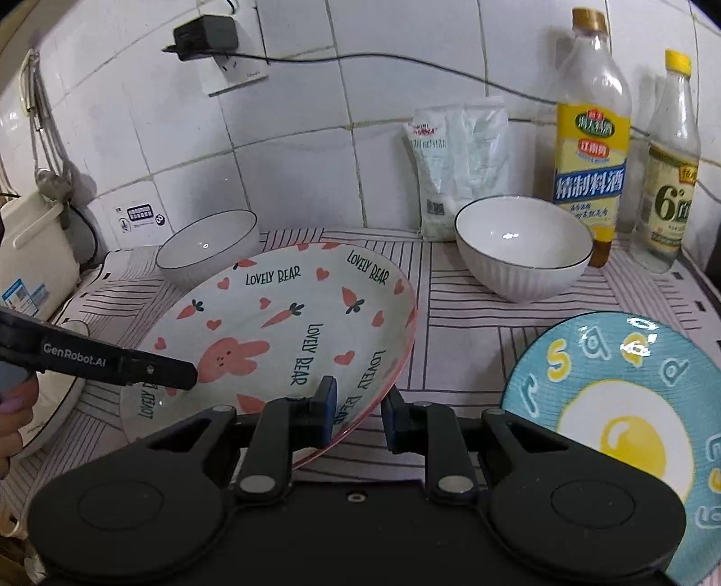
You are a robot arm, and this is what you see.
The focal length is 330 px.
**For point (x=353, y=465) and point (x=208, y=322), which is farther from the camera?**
point (x=208, y=322)

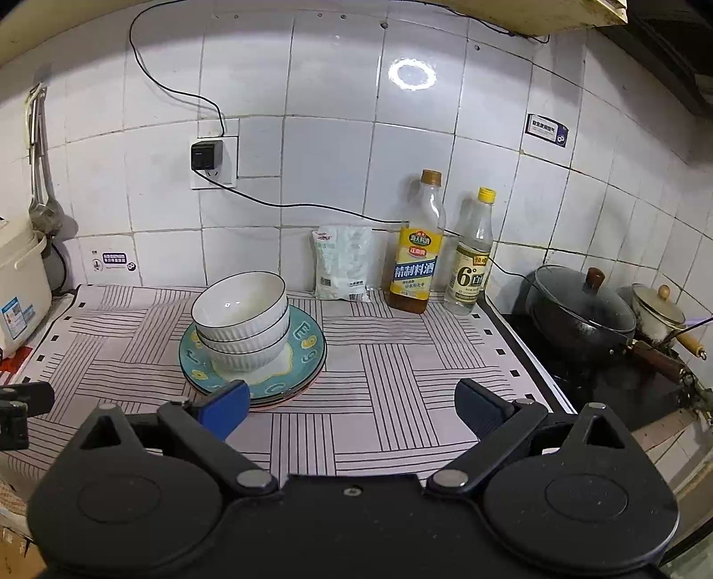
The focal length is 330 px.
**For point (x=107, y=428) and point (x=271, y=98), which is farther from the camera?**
point (x=271, y=98)

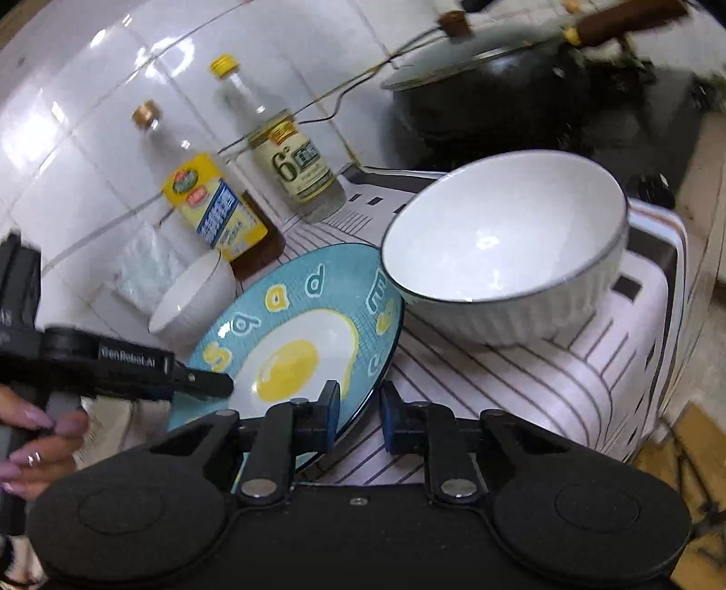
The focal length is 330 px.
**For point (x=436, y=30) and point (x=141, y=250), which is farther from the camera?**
point (x=436, y=30)

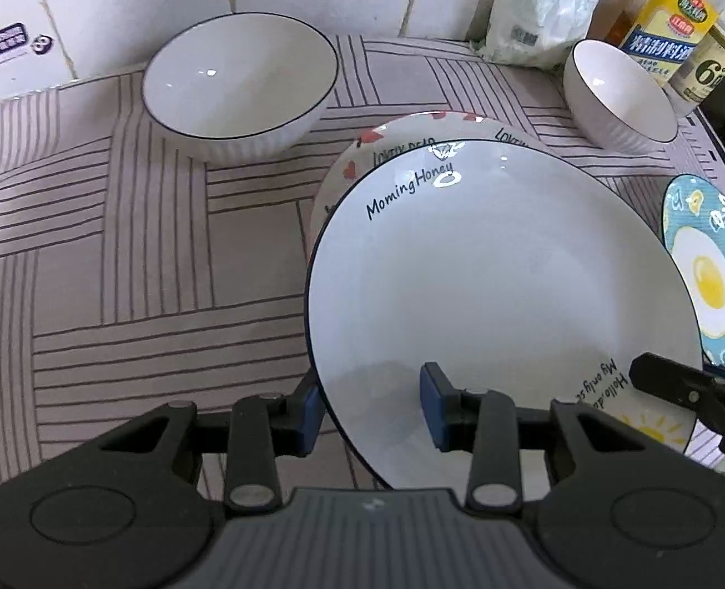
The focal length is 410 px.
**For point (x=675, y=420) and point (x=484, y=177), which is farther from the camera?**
point (x=484, y=177)

